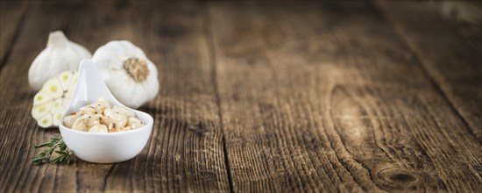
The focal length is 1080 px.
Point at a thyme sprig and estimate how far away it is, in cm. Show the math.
Location: (52, 149)
Edges: (31, 158), (69, 150)
Apparent span = sqrt((69 - 31)^2 + (158 - 150)^2) = 39 px
Actual span ≈ 3.0 cm
Distance from the camera = focal length * actual span / apparent span = 1080 * 3.0 / 39 = 83.1 cm
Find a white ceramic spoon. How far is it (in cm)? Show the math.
Location: (102, 140)
Edges: (81, 61), (122, 160)
Apparent span = sqrt((122 - 81)^2 + (160 - 61)^2) = 107 px
Actual span ≈ 8.1 cm
Distance from the camera = focal length * actual span / apparent span = 1080 * 8.1 / 107 = 81.8 cm
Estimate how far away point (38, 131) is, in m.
0.90
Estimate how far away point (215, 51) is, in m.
1.17
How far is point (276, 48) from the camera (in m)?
1.20
